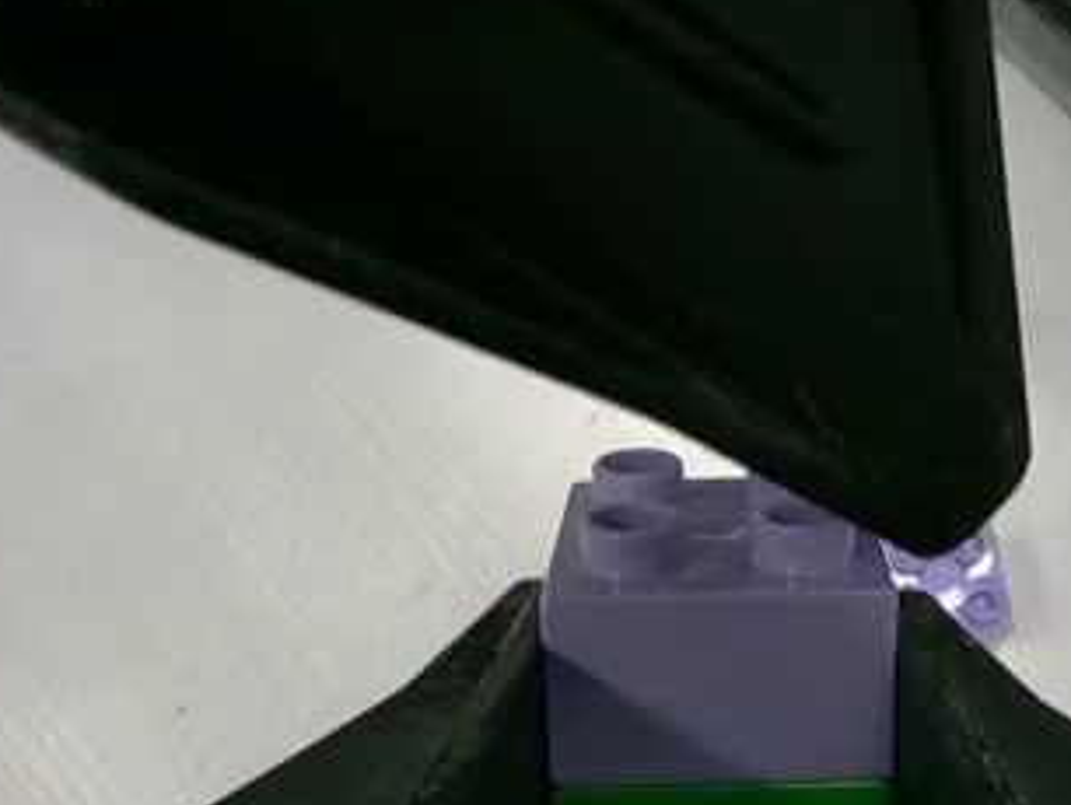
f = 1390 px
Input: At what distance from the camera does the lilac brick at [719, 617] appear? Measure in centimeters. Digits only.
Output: 12.2
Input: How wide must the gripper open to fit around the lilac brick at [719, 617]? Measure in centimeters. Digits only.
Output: 3.1
